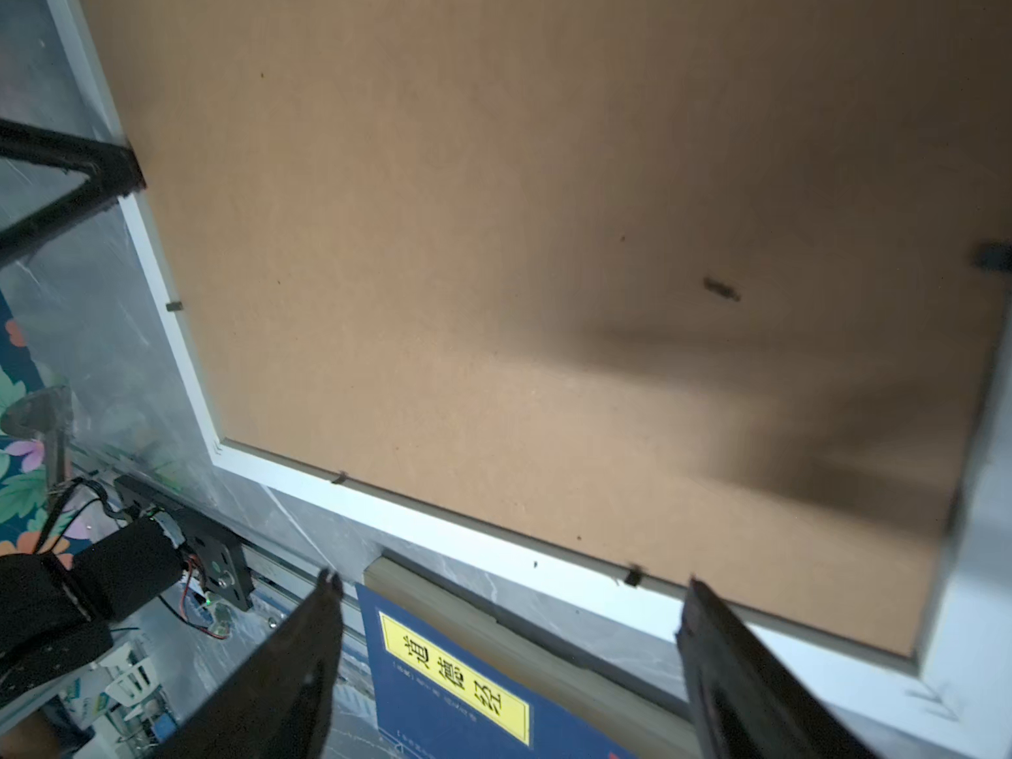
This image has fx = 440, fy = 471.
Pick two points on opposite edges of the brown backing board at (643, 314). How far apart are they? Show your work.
True size ~ 30.0 cm
Edges: (185, 314), (1003, 314)
Size in pixels = 1003 - 185 = 818 px
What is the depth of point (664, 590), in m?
0.138
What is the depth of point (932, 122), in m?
0.078
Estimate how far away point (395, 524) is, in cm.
19.5
